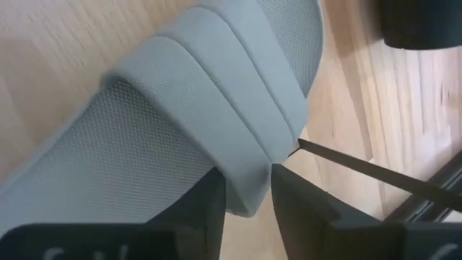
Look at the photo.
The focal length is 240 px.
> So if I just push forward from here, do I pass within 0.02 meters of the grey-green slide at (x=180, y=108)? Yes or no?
No
